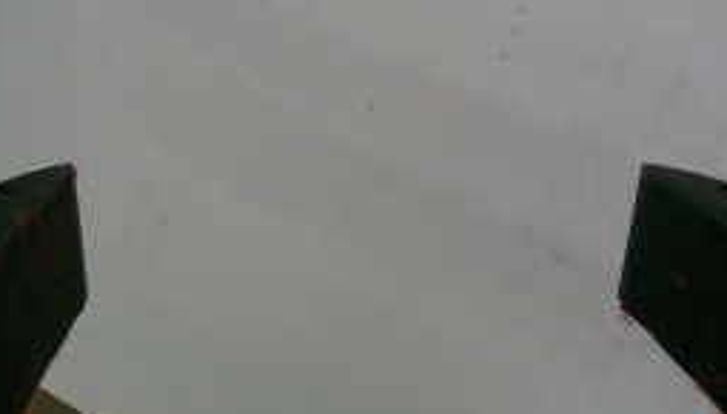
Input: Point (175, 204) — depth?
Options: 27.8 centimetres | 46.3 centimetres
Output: 27.8 centimetres
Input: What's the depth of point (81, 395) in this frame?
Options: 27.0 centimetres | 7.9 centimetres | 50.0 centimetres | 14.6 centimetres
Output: 27.0 centimetres
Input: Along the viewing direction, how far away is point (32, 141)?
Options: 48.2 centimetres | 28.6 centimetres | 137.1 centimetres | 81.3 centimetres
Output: 28.6 centimetres
